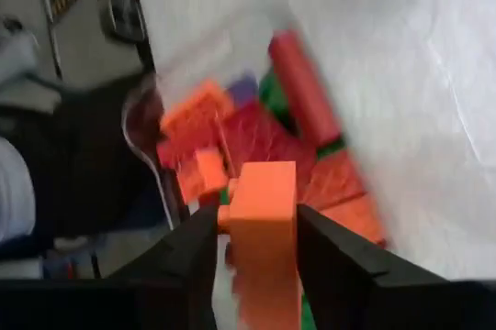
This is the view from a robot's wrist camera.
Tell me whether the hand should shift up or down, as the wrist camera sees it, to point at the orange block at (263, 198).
Up
